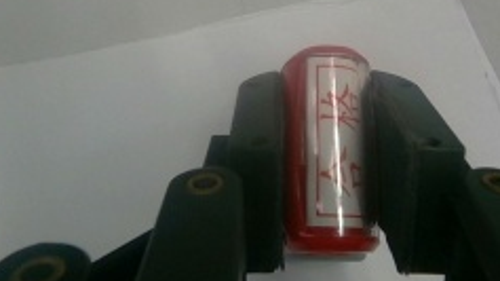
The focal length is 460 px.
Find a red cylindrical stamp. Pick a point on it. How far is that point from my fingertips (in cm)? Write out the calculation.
Where the fingertips would meet: pixel (320, 112), depth ≈ 11.2 cm
Red cylindrical stamp: pixel (330, 229), depth ≈ 8.6 cm
Forward = object depth - fingertip depth = 8.6 - 11.2 = -2.6 cm
Right of the fingertips ≈ 0.0 cm
Down from the fingertips ≈ 2.0 cm
Distance = √(forward² + right² + down²) = √((-2.6)² + 0.0² + 2.0²) = 3.3 cm
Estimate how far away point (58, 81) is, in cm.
13.8
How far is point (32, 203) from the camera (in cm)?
12.6
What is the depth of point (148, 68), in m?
0.141
